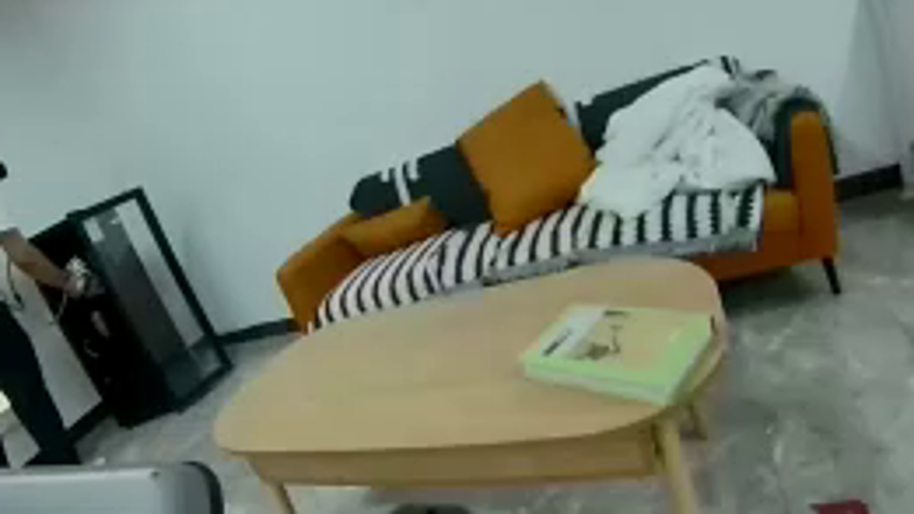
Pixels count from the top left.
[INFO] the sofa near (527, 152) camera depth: 1695 millimeters
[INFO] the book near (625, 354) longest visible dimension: 260 millimeters
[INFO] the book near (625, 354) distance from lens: 667 millimeters
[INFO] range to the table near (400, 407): 824 millimeters
